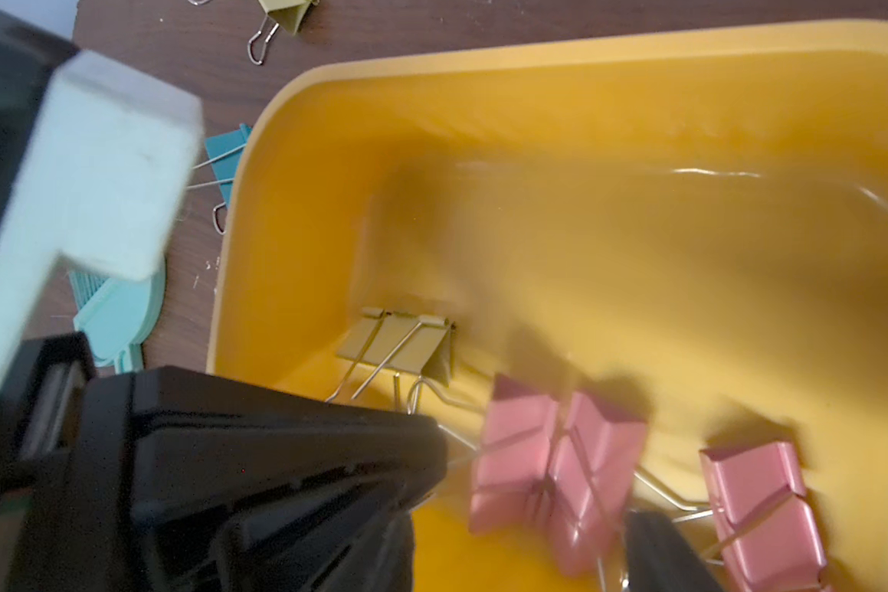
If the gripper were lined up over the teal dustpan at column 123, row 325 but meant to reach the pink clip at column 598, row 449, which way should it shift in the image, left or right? right
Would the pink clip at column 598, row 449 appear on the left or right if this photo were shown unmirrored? right
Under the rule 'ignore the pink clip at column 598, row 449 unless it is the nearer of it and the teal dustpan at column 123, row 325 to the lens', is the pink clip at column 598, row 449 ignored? no
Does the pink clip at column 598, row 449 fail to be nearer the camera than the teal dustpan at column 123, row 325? no
